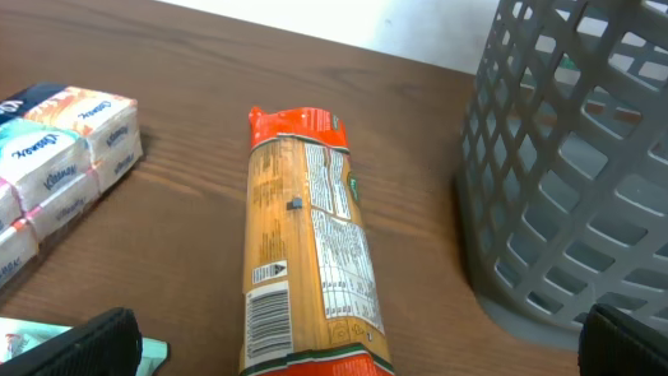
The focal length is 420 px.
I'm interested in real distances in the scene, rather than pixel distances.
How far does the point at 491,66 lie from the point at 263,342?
0.25 m

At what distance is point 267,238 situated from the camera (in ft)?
0.86

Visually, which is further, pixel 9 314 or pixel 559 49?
pixel 9 314

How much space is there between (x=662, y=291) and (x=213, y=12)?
58.9cm

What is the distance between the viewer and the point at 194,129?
0.38 meters

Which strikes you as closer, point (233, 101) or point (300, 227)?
point (300, 227)

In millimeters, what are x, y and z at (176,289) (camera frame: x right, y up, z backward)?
(-97, -63, -254)

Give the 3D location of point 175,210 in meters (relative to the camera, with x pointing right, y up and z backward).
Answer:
(-0.115, -0.017, -0.301)

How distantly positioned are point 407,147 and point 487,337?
0.677 feet

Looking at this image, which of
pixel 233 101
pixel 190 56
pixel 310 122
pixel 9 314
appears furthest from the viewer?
pixel 190 56

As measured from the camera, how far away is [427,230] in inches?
13.25

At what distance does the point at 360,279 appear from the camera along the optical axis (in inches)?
9.77

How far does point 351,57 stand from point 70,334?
1.723 feet

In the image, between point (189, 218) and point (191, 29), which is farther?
point (191, 29)

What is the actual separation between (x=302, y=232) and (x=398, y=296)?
0.08m

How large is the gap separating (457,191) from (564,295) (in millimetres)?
169

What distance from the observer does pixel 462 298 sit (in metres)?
0.29

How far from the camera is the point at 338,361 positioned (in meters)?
0.20

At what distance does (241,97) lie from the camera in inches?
17.00

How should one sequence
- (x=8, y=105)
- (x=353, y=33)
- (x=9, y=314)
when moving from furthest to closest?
1. (x=353, y=33)
2. (x=8, y=105)
3. (x=9, y=314)

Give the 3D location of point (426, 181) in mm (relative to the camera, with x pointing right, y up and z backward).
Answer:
(86, 6, -385)

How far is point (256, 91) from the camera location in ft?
1.46

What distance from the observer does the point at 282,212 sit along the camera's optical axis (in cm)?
27.4
